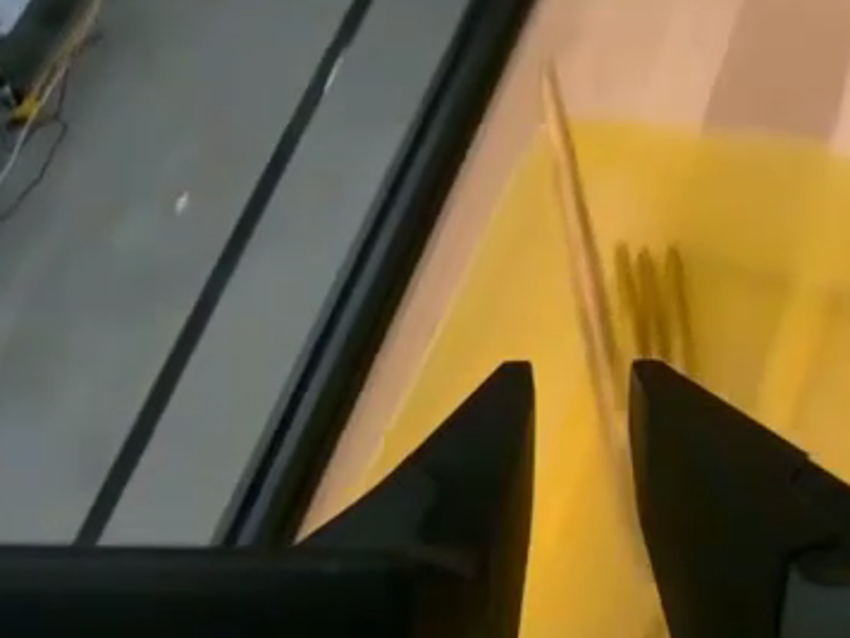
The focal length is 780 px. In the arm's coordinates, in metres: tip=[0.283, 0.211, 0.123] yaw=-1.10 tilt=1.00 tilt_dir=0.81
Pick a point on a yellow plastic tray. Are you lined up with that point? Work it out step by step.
Yellow plastic tray: at (846, 252)
Going straight down, the gripper lands at: (768, 561)
Error right in the picture: about 0.039 m
Error up in the picture: about 0.079 m
Picture right, in the arm's axes = (cos(yaw), sin(yaw)) = (cos(-1.10), sin(-1.10)) = (0.454, -0.891)
Picture up, in the arm's axes = (-sin(yaw), cos(yaw)) = (0.891, 0.454)
Move = error right * picture right + error up * picture up = 0.039 * (0.454, -0.891) + 0.079 * (0.891, 0.454) = (0.088, 0.001) m
Target = tip + move = (0.283, 0.211) + (0.088, 0.001) = (0.371, 0.212) m
Distance to move = sqrt(0.088^2 + 0.001^2) = 0.088 m
Lined up (within 0.02 m)? 0.088 >= 0.02, so no
